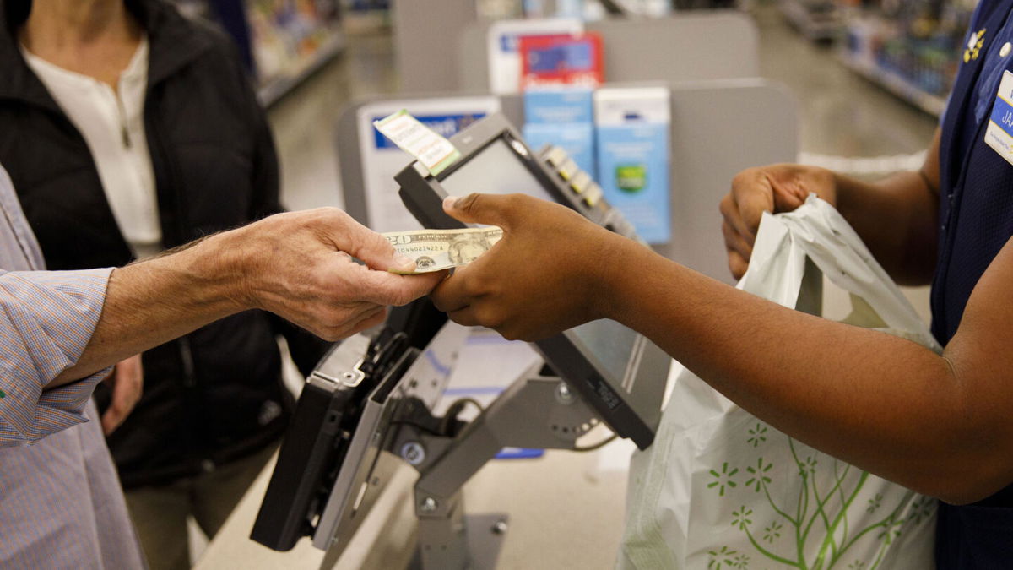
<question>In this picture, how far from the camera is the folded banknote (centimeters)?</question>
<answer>roughly 112 centimeters</answer>
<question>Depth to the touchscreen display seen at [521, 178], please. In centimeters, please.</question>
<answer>roughly 138 centimeters</answer>
